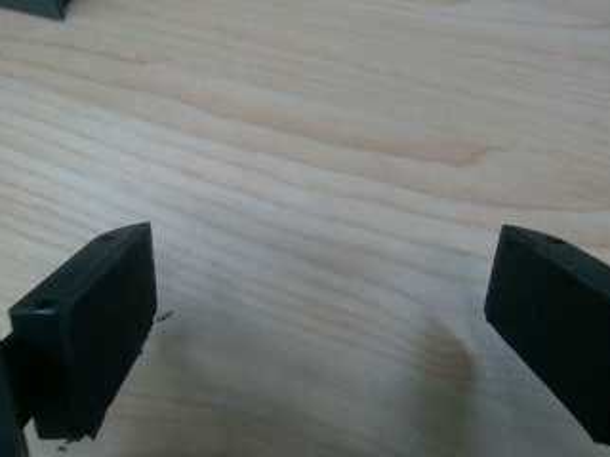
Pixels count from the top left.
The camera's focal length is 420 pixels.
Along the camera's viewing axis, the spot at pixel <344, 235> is 5 in out.
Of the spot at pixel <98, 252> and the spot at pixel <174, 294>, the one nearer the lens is the spot at pixel <98, 252>.
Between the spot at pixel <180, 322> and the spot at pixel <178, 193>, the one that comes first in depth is the spot at pixel <180, 322>.
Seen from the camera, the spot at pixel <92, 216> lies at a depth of 5 in.
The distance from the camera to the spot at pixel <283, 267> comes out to 5 in.
